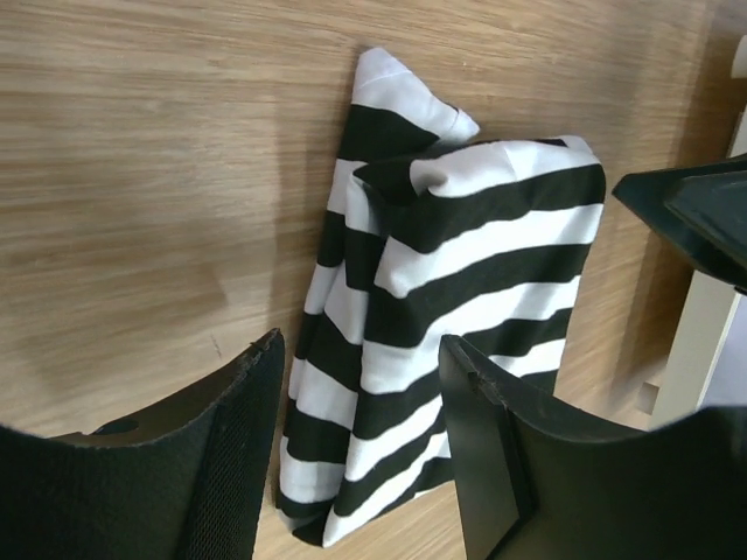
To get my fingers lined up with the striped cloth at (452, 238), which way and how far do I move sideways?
right by 31 millimetres
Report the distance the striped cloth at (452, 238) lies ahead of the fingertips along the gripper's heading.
approx. 35 millimetres
